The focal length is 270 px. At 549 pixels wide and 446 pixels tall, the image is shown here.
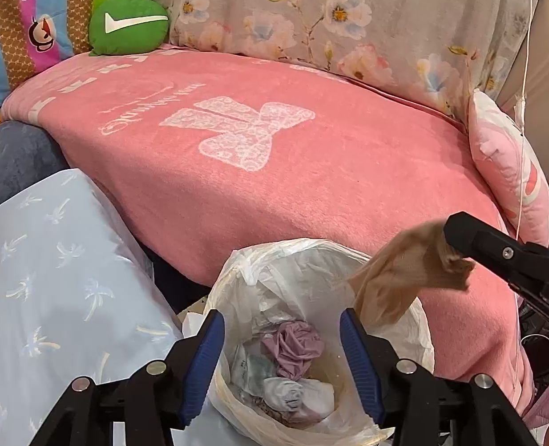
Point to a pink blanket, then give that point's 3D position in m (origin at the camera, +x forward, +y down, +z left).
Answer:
(278, 166), at (0.390, -0.081, -0.005)

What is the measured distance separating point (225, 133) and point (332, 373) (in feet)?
1.42

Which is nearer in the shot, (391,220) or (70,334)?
(70,334)

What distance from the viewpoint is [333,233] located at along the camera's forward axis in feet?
1.08

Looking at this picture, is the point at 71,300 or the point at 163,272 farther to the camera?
the point at 163,272

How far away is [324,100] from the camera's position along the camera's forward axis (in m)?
0.61

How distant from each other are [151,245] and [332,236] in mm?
356

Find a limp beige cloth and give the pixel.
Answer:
(401, 273)

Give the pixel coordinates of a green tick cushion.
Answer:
(127, 25)

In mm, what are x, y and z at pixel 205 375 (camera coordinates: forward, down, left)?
(89, 57, 27)

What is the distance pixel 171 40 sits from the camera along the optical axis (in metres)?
0.93

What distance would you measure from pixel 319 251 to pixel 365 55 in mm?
719

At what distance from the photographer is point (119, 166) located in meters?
0.41

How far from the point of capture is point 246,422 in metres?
0.18

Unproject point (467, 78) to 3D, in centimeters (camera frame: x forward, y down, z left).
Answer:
(57.9, -44.6, -56.3)

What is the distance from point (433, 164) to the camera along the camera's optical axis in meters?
0.49

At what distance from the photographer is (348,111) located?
59.0 centimetres

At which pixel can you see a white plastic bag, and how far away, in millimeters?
(259, 265), 305 millimeters

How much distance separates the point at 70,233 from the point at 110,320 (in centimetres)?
15.3

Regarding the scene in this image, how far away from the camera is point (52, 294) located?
0.23m

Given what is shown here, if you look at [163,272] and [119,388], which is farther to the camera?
[163,272]

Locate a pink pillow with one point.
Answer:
(508, 162)
